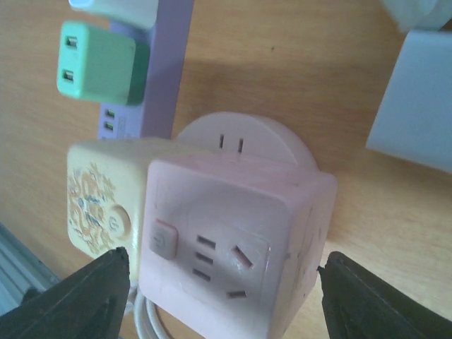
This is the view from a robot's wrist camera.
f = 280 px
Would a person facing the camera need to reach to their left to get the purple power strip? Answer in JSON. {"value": "no"}
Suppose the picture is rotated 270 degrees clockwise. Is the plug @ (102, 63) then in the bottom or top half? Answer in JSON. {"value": "bottom"}
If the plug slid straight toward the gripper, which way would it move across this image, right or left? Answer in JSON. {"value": "right"}
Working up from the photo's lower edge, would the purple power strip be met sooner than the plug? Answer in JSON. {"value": "yes"}
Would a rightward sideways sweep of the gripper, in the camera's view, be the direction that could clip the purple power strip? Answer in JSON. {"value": "no"}
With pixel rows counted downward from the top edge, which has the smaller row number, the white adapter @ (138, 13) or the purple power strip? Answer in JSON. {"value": "the white adapter"}
